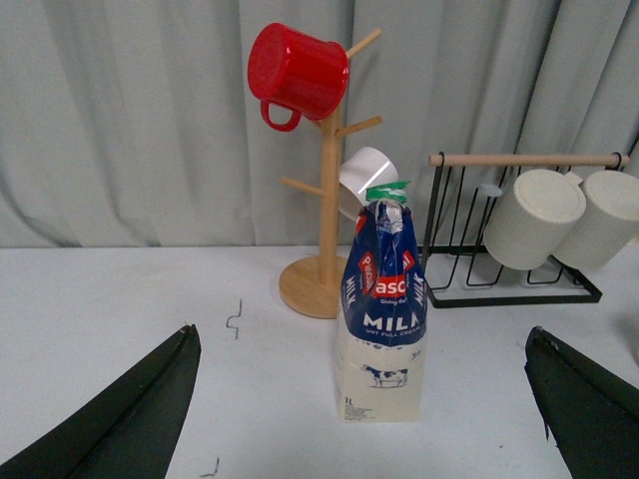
**from the fingertips, is the cup located at x=298, y=72 under 600mm away**
Yes

